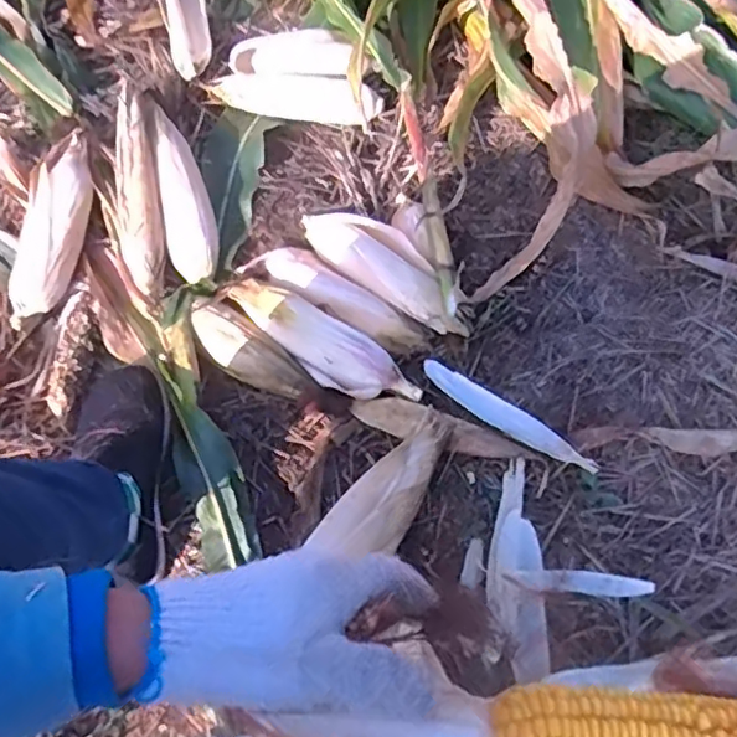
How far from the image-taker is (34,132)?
973 mm

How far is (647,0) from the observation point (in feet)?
3.38

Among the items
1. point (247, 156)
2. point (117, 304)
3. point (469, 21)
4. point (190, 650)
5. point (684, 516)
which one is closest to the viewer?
point (190, 650)

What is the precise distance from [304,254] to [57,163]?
1.086ft

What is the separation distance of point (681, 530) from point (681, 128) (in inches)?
24.23

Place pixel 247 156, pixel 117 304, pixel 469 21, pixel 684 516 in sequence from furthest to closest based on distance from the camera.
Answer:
pixel 469 21 > pixel 247 156 > pixel 117 304 > pixel 684 516

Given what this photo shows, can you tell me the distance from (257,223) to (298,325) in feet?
0.62

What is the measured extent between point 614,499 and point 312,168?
58.6 cm

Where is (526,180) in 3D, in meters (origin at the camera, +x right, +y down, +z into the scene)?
(0.219, -0.261, 0.987)

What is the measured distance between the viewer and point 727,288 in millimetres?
953

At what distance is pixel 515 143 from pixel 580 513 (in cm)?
52.6

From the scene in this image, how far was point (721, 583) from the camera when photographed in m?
0.76

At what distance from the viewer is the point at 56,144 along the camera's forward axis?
2.968ft

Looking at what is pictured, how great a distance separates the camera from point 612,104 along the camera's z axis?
37.69 inches

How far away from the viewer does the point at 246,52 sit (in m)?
1.01

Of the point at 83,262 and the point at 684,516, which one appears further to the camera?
the point at 83,262

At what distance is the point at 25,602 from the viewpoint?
0.29 metres

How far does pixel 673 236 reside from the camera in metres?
0.99

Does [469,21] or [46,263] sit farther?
[469,21]

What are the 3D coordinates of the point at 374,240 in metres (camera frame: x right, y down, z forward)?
(0.007, -0.161, 0.892)

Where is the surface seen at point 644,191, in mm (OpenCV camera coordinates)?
(392, -251, 1009)

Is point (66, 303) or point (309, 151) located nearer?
point (66, 303)

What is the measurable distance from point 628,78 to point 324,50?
445mm
